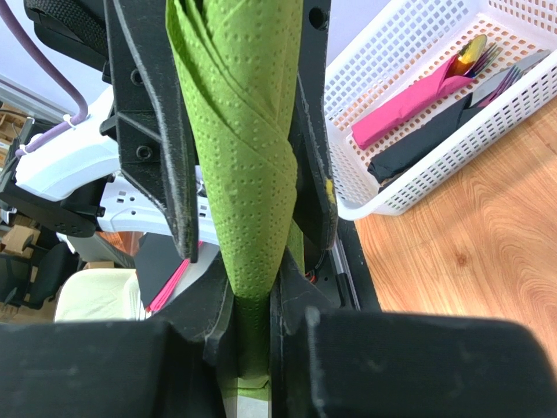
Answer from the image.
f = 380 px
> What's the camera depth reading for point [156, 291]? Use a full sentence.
Along the camera's viewing axis, point [156, 291] is 86.0 cm out.
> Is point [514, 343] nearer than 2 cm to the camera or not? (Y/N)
N
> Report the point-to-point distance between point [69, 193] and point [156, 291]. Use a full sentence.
The distance separating point [69, 193] and point [156, 291] is roughly 51.9 cm.
